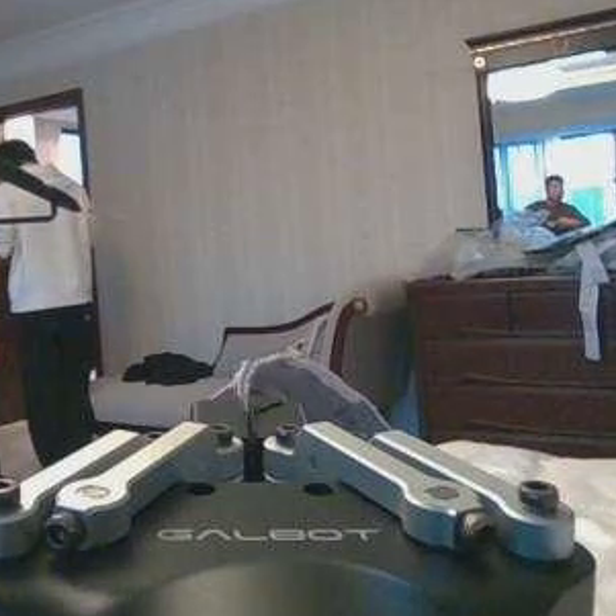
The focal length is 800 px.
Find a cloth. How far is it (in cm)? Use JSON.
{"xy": [58, 336], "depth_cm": 374.6}
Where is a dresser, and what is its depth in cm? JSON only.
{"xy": [504, 375], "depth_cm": 302.6}
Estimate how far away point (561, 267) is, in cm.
293.9
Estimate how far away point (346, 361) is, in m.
3.131
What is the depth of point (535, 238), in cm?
312.3
